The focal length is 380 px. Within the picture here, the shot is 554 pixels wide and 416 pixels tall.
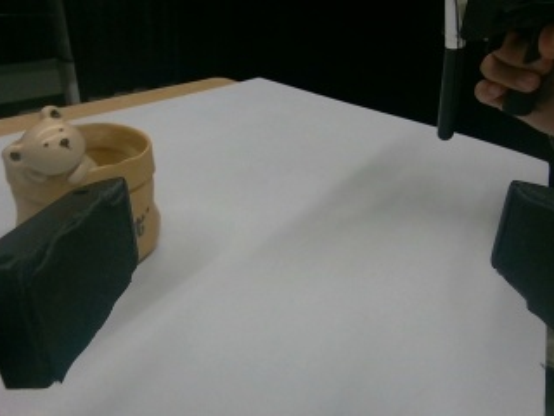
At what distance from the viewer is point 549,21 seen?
236 millimetres

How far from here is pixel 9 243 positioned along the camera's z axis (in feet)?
0.203

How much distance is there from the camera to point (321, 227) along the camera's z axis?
318 mm

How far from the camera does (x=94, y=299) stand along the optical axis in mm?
72

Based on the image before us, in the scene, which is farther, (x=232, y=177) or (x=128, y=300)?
(x=232, y=177)

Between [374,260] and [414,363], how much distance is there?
9.0 centimetres

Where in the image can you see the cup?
(122, 160)

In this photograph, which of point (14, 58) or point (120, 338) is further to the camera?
point (14, 58)

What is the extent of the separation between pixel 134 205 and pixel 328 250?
0.145m

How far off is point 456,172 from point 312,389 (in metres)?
0.351

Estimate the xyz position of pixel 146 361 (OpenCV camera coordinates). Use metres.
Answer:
(-0.067, 0.079, 0.195)

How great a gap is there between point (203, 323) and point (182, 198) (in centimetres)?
14.2

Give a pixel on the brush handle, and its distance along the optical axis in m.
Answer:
(449, 78), 0.247 m

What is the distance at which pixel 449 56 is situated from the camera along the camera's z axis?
23.5 centimetres

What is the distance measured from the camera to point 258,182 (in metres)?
0.373

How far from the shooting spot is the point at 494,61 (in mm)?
292

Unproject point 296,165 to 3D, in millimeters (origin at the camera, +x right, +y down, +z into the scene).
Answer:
(22, -47, 417)

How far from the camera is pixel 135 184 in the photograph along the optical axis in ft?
0.734

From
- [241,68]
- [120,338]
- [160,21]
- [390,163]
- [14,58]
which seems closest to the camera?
[120,338]
